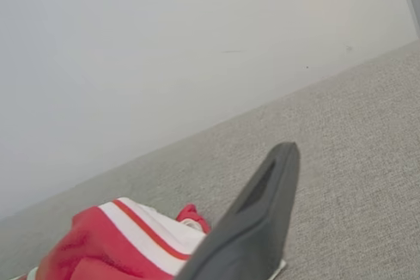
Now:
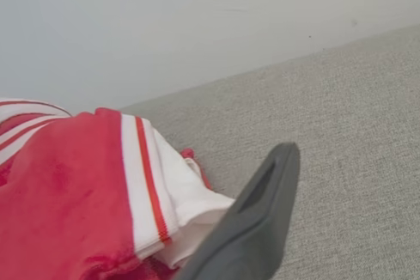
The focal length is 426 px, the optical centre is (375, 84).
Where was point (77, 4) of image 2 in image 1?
[80, 66]
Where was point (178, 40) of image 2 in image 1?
[180, 88]
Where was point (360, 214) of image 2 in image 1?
[360, 250]
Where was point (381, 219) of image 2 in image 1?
[381, 253]
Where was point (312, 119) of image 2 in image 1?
[309, 157]
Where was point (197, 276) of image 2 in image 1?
on the gripper
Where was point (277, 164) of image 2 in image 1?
on the gripper
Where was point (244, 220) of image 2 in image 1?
on the gripper
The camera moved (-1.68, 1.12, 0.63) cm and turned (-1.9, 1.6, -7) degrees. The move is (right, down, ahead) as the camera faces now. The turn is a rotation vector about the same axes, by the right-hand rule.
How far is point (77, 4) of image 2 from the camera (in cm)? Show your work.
Match in image 1: (80, 66)
Lens distortion: too large to triangulate
Depth by eye ~ 49.9 cm
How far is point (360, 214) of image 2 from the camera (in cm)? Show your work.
Match in image 1: (360, 250)
Lens distortion: small
With the camera's turn undone = (360, 250) rotated by (1.9, -1.6, 7) degrees = (329, 231)
Shift in x = 329 - 360 = -31 px
Pixels from centre = 329 - 375 = -46 px
Depth = (focal length * move right - pixels from centre * move ahead) / shift = (426 * (-1.68) - (-46) * 0.63) / (-31) = (-715.68 - (-28.98)) / (-31) = -686.7 / (-31) = 22.2 cm
